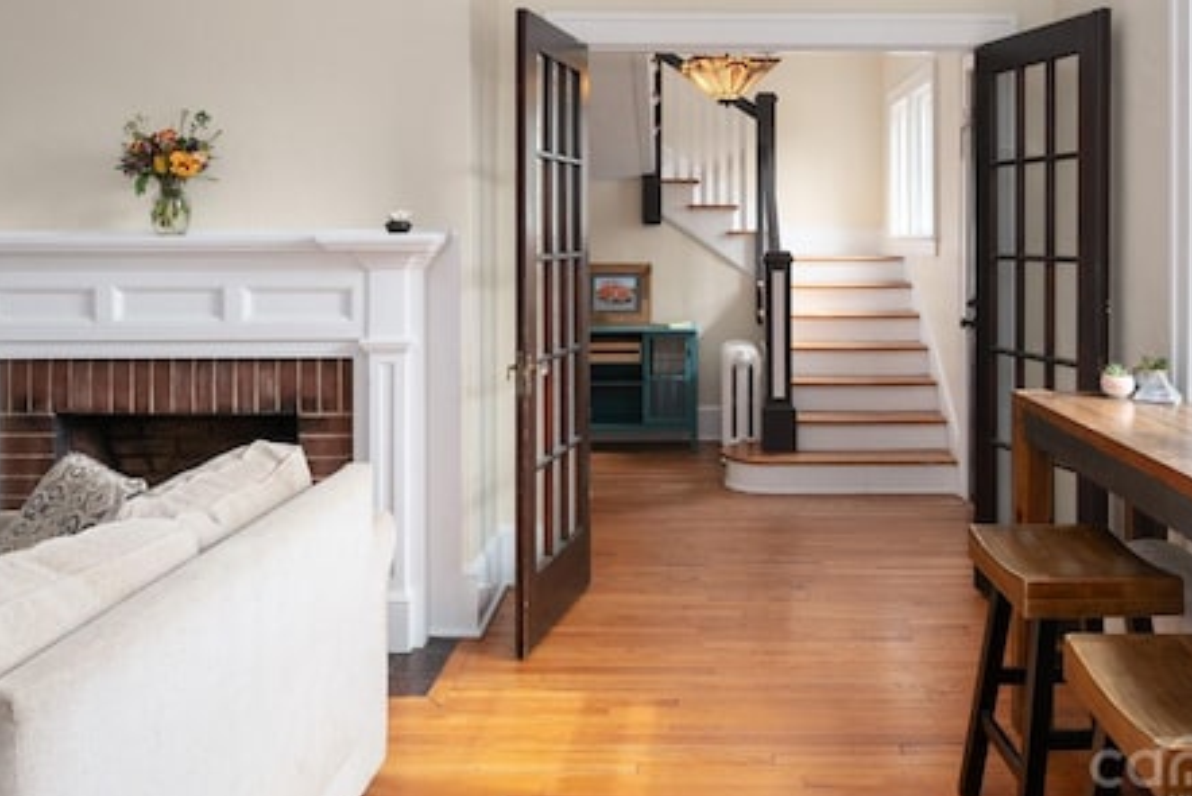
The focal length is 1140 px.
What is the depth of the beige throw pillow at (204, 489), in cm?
231.2
